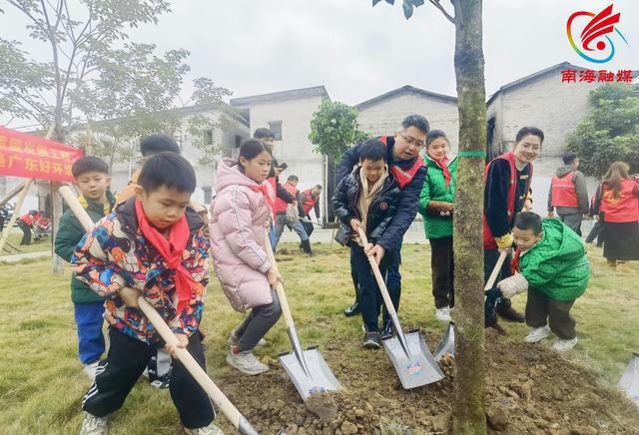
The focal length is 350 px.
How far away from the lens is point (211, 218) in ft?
8.72

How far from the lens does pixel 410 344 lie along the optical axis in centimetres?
255

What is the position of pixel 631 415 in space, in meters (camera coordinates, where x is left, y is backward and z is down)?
(-1.87, -2.08, 1.19)

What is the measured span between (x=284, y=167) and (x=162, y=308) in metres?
3.91

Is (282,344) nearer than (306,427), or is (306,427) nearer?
(306,427)

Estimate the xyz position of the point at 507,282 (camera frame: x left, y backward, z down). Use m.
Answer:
(-1.61, -2.98, 0.56)

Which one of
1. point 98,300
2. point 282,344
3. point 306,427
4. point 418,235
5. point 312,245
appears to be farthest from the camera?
point 418,235

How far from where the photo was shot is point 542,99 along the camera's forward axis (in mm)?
16141

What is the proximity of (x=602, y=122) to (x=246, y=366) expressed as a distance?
61.5ft

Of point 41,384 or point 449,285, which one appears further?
point 449,285

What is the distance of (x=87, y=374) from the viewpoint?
2.49m

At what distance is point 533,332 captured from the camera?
3.14 meters

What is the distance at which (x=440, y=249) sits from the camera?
11.7 feet

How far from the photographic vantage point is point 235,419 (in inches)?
63.3

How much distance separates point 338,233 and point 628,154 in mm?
17079

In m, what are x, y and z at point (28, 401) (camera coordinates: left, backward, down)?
(1.84, -2.19, 1.16)

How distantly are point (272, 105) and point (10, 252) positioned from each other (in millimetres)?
12726

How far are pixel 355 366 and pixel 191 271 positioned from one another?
1482 mm

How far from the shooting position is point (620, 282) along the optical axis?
5.09 m

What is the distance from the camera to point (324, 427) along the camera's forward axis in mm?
1869

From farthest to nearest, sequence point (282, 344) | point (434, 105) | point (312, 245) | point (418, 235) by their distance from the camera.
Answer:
point (434, 105) → point (418, 235) → point (312, 245) → point (282, 344)

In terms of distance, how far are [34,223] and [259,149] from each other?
15.2 metres

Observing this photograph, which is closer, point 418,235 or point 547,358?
point 547,358
